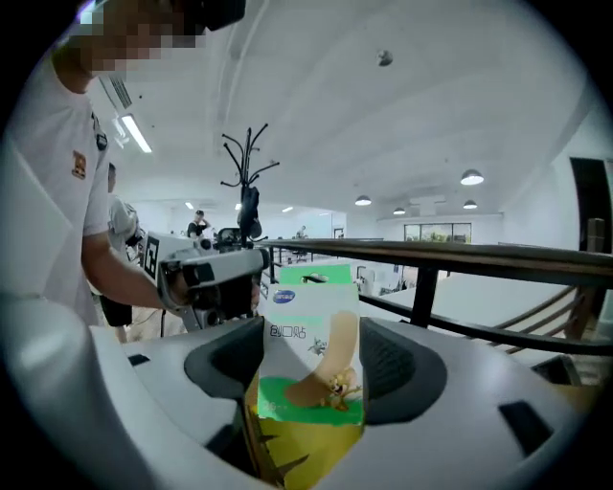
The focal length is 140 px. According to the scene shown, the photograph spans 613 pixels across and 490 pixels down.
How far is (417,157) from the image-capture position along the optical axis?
357.6 centimetres

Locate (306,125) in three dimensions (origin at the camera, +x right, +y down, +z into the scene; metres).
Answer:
(-0.042, -3.094, 3.008)

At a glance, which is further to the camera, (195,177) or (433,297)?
(195,177)

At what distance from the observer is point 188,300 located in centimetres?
18.1

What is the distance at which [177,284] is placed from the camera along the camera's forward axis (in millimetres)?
175

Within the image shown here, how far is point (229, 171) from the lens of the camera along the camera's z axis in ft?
15.106

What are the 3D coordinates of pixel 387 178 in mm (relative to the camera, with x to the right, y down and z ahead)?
(3186, -2840, 5114)

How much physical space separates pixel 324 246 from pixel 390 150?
4810 millimetres

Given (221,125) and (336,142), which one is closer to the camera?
(221,125)

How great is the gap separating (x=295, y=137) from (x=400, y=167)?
375.0 centimetres

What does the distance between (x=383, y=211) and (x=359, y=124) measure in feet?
16.284

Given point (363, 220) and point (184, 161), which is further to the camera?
point (363, 220)

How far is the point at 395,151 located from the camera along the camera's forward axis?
3591 mm

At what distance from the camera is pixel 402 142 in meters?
3.125

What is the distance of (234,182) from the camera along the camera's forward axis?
17.659 feet

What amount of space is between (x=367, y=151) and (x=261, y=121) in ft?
10.385

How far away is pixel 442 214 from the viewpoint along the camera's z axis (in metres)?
5.250
